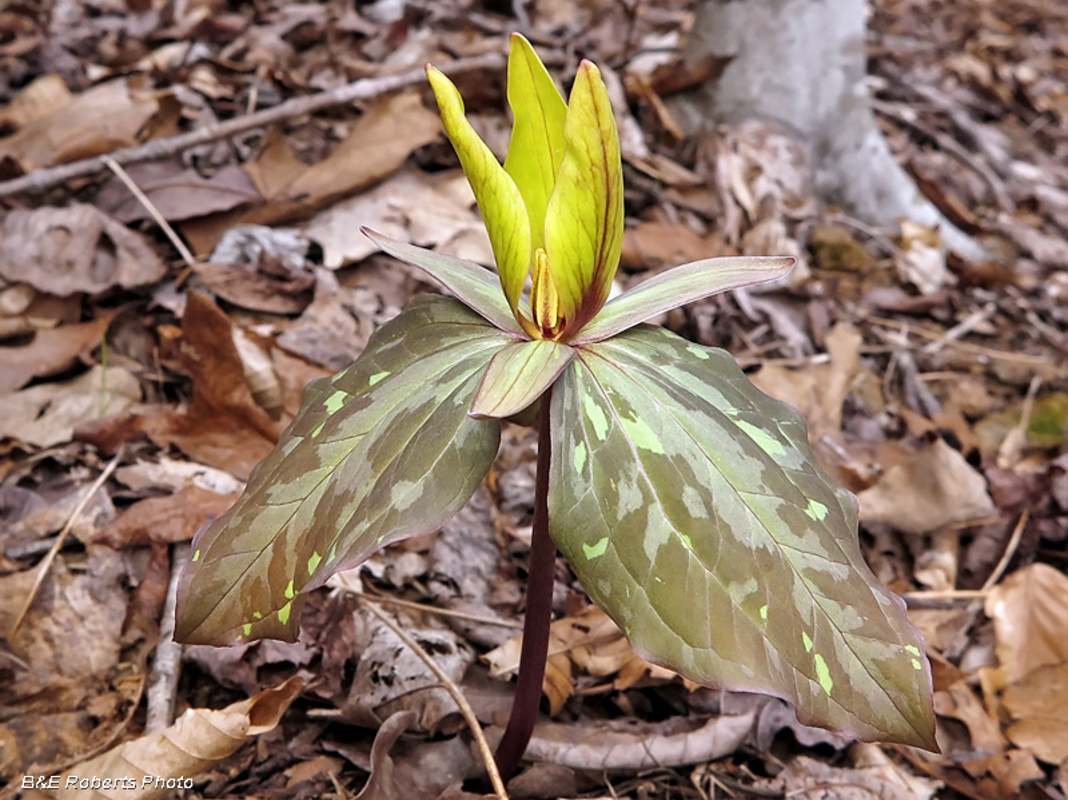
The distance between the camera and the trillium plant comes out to 24.6 centimetres.
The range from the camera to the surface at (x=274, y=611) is 25.1 centimetres.
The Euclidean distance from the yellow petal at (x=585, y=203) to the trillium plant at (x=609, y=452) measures 6.0 centimetres.
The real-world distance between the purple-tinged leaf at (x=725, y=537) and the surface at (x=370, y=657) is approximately 16.9 centimetres.
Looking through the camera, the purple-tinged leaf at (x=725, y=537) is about 24.2 centimetres away.
